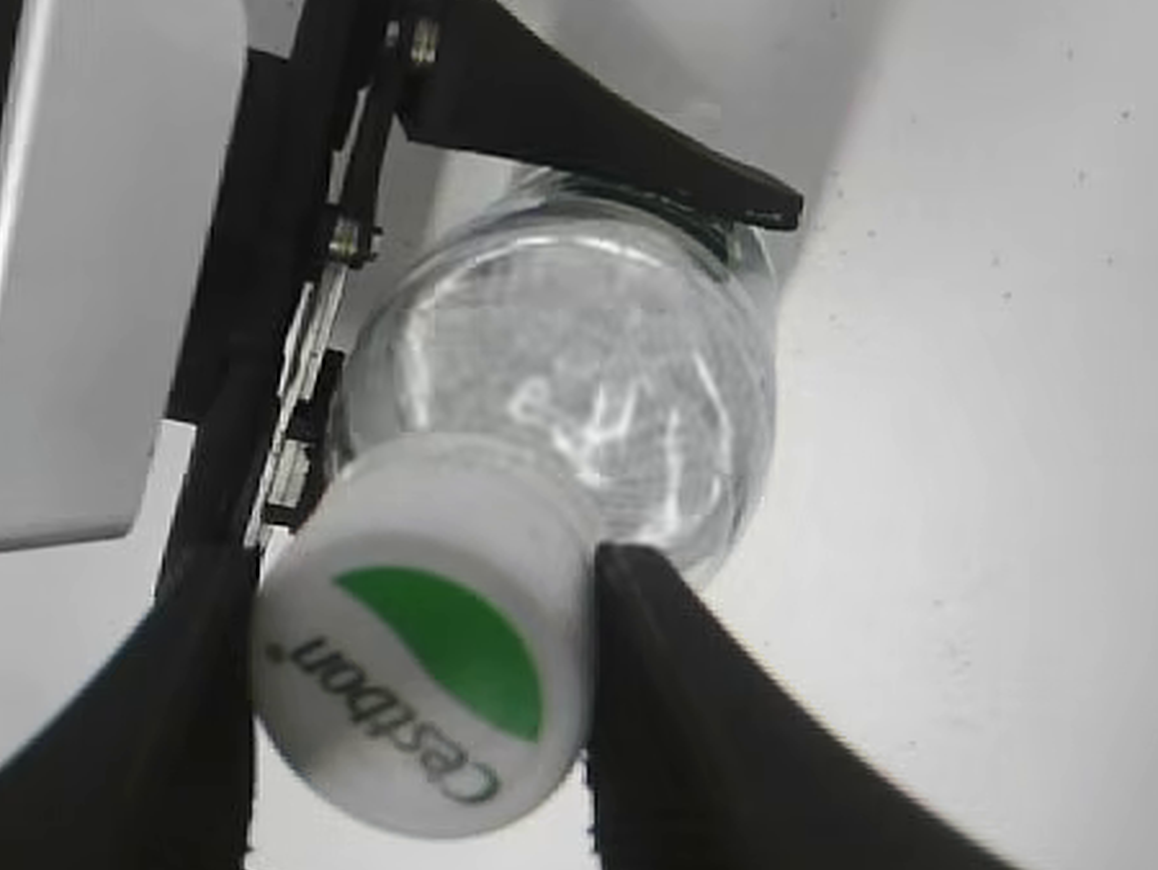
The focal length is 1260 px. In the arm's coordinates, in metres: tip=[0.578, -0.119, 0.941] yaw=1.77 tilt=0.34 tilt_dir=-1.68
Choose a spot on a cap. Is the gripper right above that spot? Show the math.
Cap: pixel (423, 678)
Where the gripper would land: (429, 649)
Gap right in the image ~ 0.003 m
Gap up in the image ~ 0.006 m (as if seen from straight overhead; perspective puts the point's pixel below the landing spot)
Image right, in the arm's axes = (cos(yaw), sin(yaw)) = (cos(1.77), sin(1.77)) = (-0.198, 0.980)
Image up, in the arm's axes = (-sin(yaw), cos(yaw)) = (-0.980, -0.198)
Move = gap right * image right + gap up * image up = 0.003 * (-0.198, 0.980) + 0.006 * (-0.980, -0.198) = (-0.006, 0.002) m
Target = tip + move = (0.578, -0.119) + (-0.006, 0.002) = (0.572, -0.117) m
Distance to move = sqrt((-0.006)**2 + 0.002**2) = 0.006 m
Lined up (within 0.02 m)? 0.006 < 0.02, so yes
